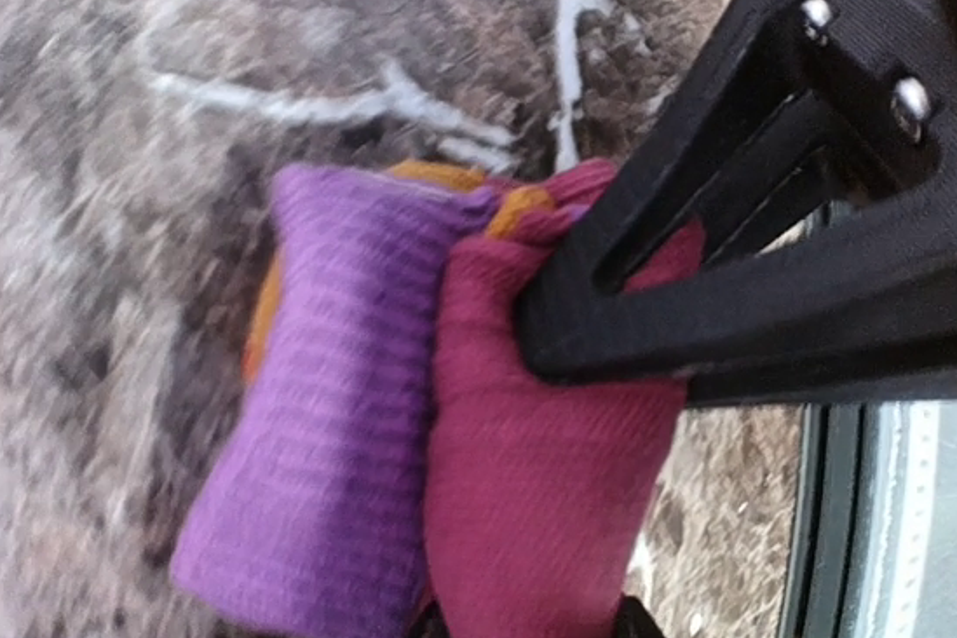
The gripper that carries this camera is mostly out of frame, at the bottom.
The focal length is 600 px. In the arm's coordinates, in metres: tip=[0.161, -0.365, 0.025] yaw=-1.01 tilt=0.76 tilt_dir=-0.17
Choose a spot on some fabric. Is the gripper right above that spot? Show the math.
Fabric: pixel (298, 544)
Going straight down, the gripper lands at: (532, 619)
Offset right in the image ≈ -0.037 m
Offset up in the image ≈ 0.018 m
Image right, in the arm's axes = (cos(yaw), sin(yaw)) = (cos(-1.01), sin(-1.01)) = (0.532, -0.847)
Image up, in the arm's axes = (-sin(yaw), cos(yaw)) = (0.847, 0.532)
Move = offset right × image right + offset up × image up = -0.037 × (0.532, -0.847) + 0.018 × (0.847, 0.532) = (-0.004, 0.041) m
New position = tip + move = (0.161, -0.365) + (-0.004, 0.041) = (0.157, -0.324) m
Distance to move = √((-0.004)² + 0.041²) = 0.041 m
Lined up (within 0.02 m)? 0.041 ≥ 0.02, so no
